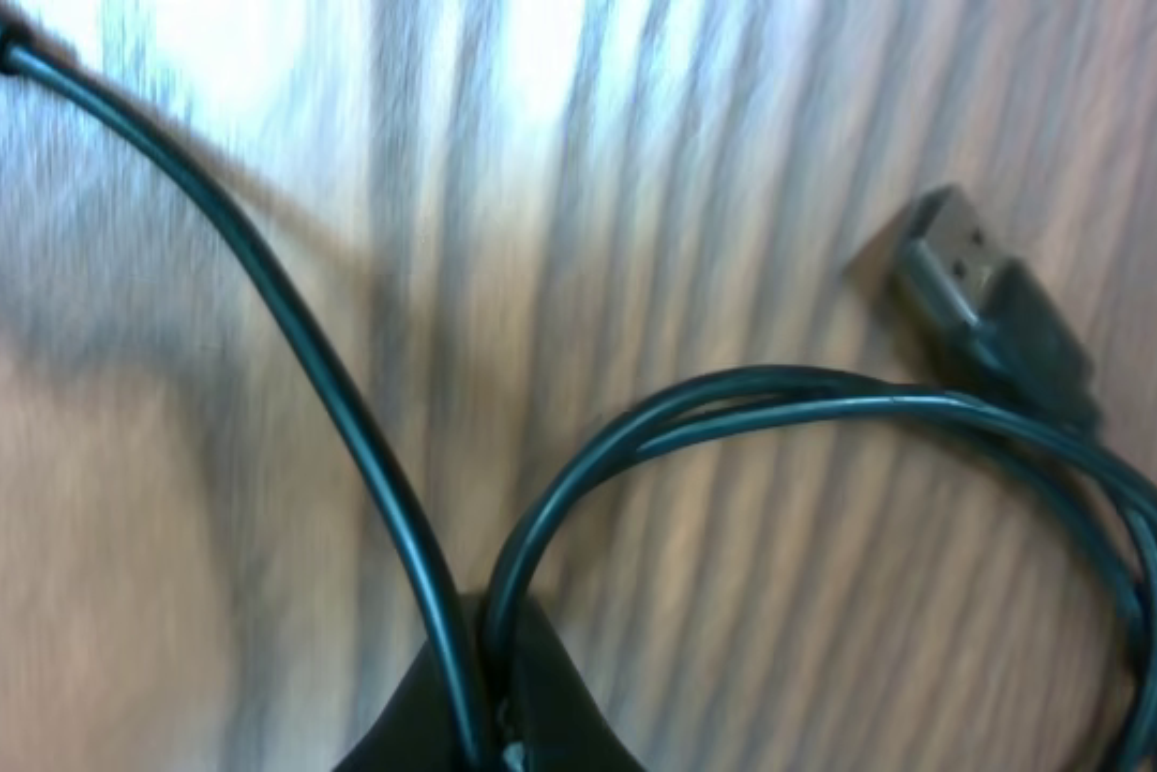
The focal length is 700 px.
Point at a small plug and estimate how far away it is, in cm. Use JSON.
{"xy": [1005, 352], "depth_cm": 9.1}
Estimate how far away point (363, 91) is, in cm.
8.9
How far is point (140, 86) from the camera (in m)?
0.089
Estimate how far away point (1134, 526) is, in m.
0.100
